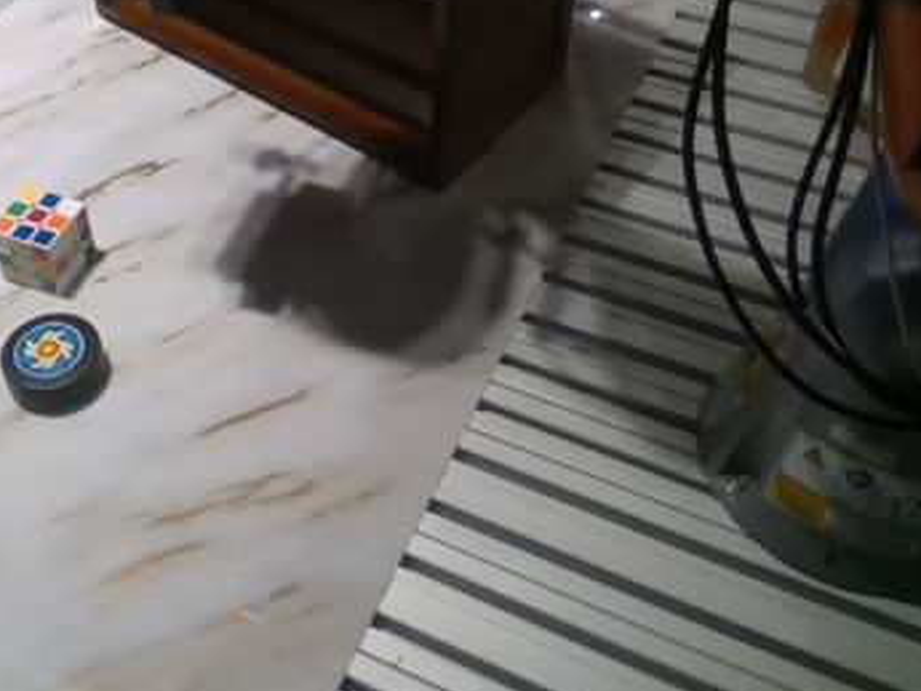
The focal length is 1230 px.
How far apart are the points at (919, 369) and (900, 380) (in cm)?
1.1
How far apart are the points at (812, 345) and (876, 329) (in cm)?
4.0
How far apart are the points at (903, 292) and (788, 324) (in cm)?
7.2
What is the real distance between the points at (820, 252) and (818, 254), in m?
0.002
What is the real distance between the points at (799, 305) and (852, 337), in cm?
4.1
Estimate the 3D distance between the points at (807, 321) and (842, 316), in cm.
2.4
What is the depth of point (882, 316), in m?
0.670
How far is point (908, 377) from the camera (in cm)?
66.1
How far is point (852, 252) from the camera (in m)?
0.688
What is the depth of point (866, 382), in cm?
67.7
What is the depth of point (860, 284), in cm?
68.0
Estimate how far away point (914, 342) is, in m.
0.660
